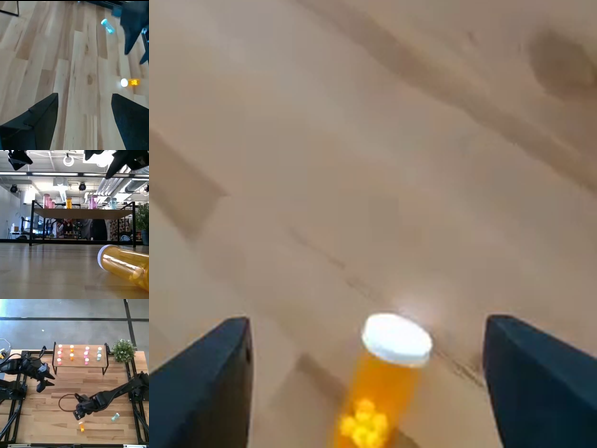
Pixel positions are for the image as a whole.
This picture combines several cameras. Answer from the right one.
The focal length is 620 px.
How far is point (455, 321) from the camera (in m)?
0.25
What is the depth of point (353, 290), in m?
0.26
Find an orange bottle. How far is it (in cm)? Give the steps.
Position in the image: (376, 390)
Endpoints: (350, 385), (409, 402)
Span in pixels = √((409 - 350)² + (402 - 385)²) = 61 px
Physical span ≈ 2.6 cm
Depth = focal length · physical span / span in pixels = 620 · 2.6 / 61 = 26.4 cm
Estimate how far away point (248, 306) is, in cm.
28.2
